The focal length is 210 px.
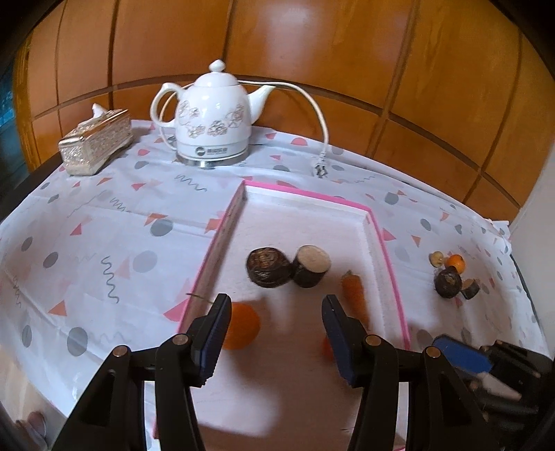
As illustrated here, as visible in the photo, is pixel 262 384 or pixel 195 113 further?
pixel 195 113

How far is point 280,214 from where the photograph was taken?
11.24 inches

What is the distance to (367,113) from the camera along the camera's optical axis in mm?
395

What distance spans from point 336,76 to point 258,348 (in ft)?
1.66

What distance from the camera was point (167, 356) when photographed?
0.06m

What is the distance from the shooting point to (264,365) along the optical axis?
15.0cm

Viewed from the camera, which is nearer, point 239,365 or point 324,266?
point 239,365

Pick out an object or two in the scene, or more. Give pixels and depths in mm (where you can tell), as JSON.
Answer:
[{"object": "carrot", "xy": [354, 295], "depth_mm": 196}, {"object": "dark fruit", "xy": [448, 283], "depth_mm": 231}, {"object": "gold tissue box", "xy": [95, 141]}, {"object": "white teapot-style kettle", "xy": [213, 118], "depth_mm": 298}, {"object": "pink-rimmed white tray", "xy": [306, 222], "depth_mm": 282}, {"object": "patterned cloth", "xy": [104, 243], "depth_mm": 205}]

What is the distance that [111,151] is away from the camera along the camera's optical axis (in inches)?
13.48

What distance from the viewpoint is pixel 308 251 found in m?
0.21

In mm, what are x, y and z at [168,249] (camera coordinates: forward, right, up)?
(219, -122, -9)

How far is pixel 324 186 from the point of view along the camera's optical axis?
34.9 cm

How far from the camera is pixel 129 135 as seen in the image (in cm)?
39.0

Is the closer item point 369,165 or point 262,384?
point 262,384

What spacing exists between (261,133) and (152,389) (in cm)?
49.7

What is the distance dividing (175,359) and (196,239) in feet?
0.61

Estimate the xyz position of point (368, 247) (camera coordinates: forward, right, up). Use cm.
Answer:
(26.5, 12.4, -0.8)

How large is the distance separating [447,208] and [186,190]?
644mm
